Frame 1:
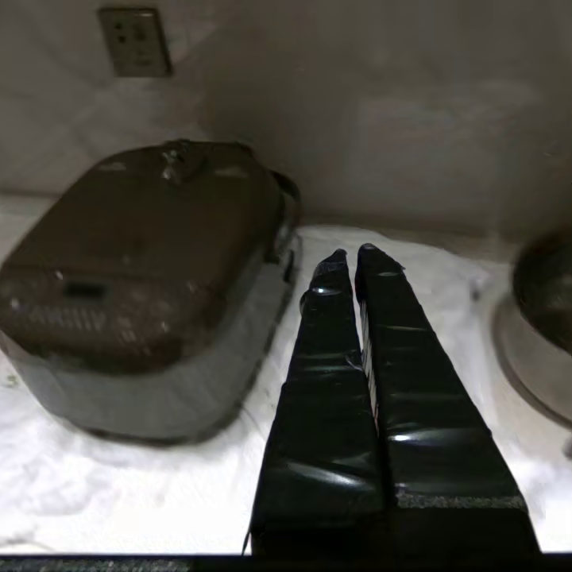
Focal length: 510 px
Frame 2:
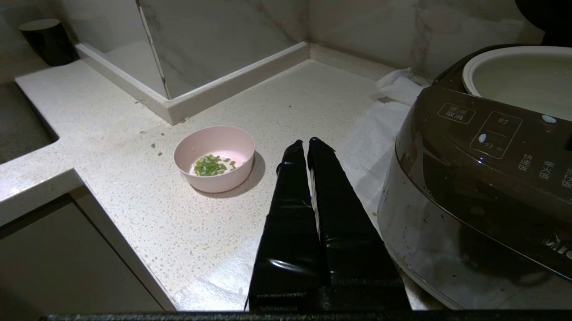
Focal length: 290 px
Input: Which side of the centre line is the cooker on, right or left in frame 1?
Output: Left
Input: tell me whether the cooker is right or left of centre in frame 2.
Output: Right
